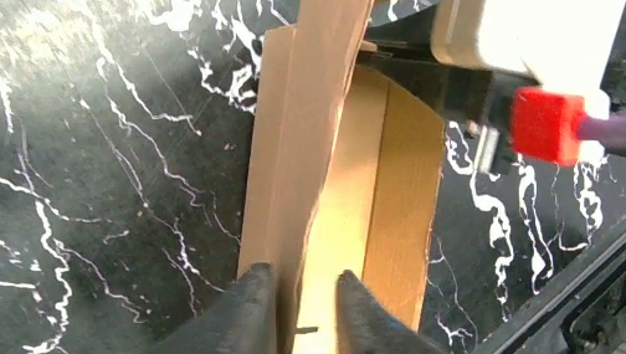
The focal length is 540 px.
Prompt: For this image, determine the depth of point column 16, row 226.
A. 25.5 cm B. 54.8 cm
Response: A.

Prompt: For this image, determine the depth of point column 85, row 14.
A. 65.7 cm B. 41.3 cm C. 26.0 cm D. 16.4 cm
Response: C.

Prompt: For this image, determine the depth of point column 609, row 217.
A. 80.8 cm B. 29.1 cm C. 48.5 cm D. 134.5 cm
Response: C.

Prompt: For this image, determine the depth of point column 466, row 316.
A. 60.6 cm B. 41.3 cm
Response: B.

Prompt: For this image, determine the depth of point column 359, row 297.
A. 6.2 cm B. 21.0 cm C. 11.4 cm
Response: C.

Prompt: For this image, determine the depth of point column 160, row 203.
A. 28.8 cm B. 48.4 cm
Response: A.

